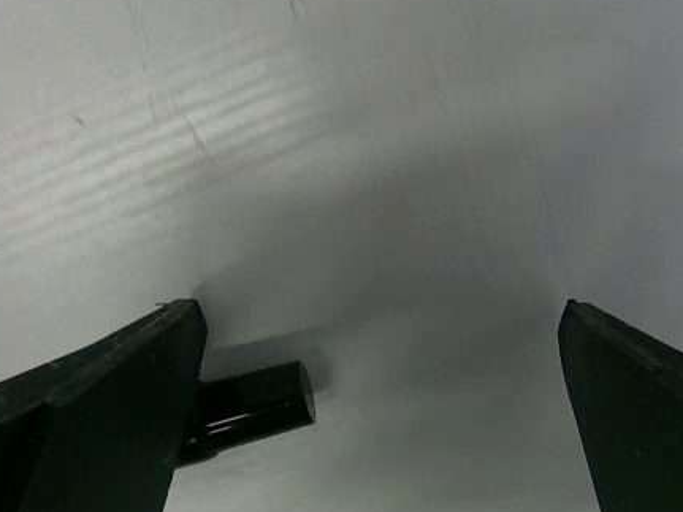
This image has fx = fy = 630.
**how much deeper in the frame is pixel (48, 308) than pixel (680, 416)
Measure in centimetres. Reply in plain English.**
The range offset of pixel (48, 308) beyond pixel (680, 416) is 7 centimetres.

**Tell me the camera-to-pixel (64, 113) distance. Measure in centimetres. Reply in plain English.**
Pixel (64, 113) has a depth from the camera of 14 centimetres.

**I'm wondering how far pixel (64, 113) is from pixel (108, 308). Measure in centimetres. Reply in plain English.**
The segment joining pixel (108, 308) and pixel (64, 113) has a length of 5 centimetres.

